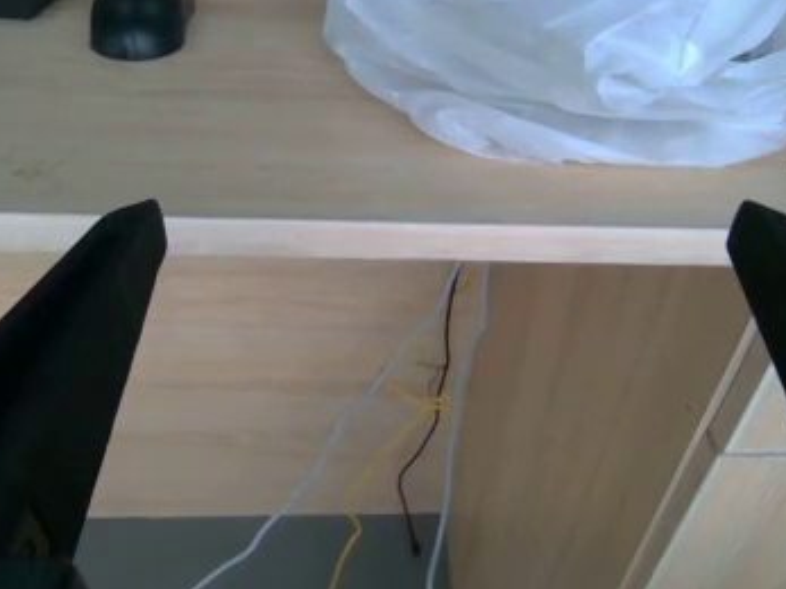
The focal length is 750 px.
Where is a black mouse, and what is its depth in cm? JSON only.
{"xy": [143, 3], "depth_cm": 41.0}
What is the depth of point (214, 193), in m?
0.307
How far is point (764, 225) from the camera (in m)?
0.123
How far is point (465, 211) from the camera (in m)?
0.307
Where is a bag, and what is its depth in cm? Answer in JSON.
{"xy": [592, 1], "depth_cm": 25.0}
